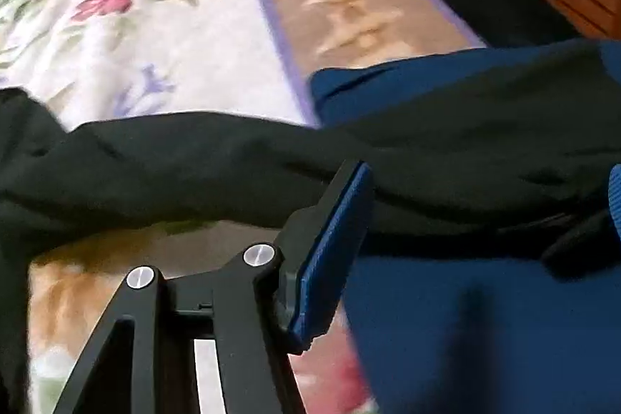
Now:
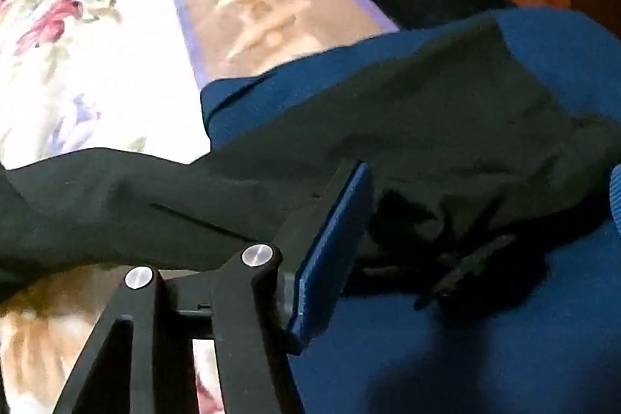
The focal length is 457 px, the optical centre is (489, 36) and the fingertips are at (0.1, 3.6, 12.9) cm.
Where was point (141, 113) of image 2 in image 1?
[222, 91]
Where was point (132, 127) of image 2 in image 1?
[214, 102]
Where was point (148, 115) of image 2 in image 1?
[231, 94]
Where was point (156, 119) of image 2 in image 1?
[241, 99]
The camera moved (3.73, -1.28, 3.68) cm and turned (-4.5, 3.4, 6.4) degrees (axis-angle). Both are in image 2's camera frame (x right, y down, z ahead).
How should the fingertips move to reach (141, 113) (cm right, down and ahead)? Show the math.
Match in image 1: (222, 91)
Lens distortion: too large to triangulate
Estimated depth ≈ 23.7 cm
Right of the camera ≈ -23.4 cm
Down from the camera ≈ 5.2 cm
Offset = (right, down, depth) - fingertips = (-23.4, 5.2, 23.7) - (0.1, 3.6, 12.9) = (-23.5, 1.6, 10.8) cm
Is that point where the fingertips would close? no
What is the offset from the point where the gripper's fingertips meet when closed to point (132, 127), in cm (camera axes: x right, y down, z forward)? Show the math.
Match in image 1: (214, 102)
Lens distortion: too large to triangulate
Estimated depth ≈ 22.6 cm
Right of the camera ≈ -23.4 cm
Down from the camera ≈ 6.0 cm
Offset = (right, down, depth) - fingertips = (-23.4, 6.0, 22.6) - (0.1, 3.6, 12.9) = (-23.5, 2.4, 9.7) cm
Is that point where the fingertips would close? no
